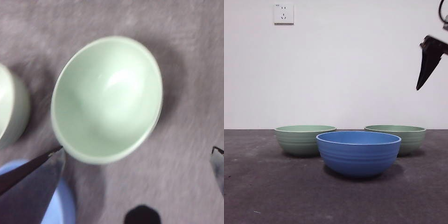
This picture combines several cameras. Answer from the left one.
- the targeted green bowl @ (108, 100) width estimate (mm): 139
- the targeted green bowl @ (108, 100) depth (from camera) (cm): 28.6
